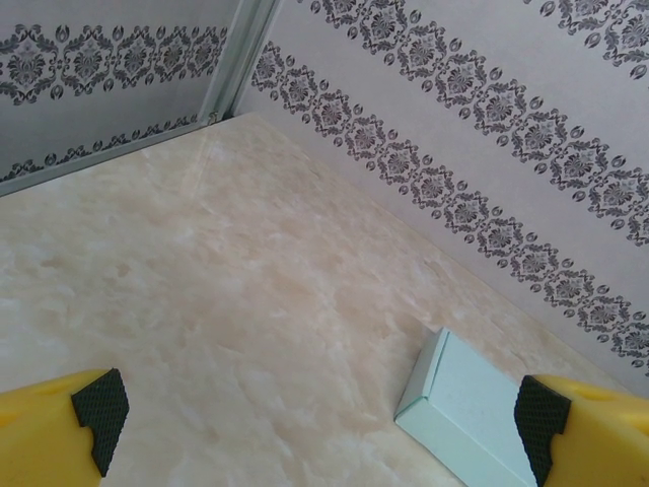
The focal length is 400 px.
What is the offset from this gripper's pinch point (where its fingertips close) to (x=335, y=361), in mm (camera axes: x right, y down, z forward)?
(15, 69, 266)

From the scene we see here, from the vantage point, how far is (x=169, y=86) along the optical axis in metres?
0.50

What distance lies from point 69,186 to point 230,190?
0.16 meters

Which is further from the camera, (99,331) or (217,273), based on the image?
(217,273)

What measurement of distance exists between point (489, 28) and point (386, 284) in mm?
322

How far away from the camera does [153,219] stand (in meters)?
0.37

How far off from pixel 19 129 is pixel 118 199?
0.340 ft

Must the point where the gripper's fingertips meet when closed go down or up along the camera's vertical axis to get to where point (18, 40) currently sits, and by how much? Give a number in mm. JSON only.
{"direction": "up", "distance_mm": 194}

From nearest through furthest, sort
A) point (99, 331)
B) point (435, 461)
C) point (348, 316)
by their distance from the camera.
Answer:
point (99, 331) → point (435, 461) → point (348, 316)

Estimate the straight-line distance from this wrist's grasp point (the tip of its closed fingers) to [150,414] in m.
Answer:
0.21

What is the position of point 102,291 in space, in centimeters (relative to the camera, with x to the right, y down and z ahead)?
(-16.1, 3.4, 29.8)

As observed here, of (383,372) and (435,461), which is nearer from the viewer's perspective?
(435,461)

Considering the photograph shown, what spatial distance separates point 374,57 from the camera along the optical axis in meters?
0.52

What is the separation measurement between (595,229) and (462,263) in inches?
6.84

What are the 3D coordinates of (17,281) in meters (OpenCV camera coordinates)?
(-0.207, 0.024, 0.272)

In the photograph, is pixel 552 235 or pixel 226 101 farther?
pixel 226 101

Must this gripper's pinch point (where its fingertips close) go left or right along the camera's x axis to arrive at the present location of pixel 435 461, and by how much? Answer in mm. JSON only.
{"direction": "right", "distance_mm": 100}

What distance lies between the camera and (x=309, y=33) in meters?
0.54

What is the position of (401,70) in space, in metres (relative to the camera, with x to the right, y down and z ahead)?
(0.108, -0.229, 0.516)

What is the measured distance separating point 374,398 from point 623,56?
0.45 m

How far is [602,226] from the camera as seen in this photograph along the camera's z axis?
507 millimetres

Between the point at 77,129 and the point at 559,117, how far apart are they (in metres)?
0.54

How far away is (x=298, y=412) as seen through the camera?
12.10 inches

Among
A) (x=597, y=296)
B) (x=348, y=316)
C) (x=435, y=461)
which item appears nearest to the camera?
(x=435, y=461)

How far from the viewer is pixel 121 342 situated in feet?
0.91

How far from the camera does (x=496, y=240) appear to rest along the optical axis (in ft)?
1.86

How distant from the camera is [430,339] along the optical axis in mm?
416
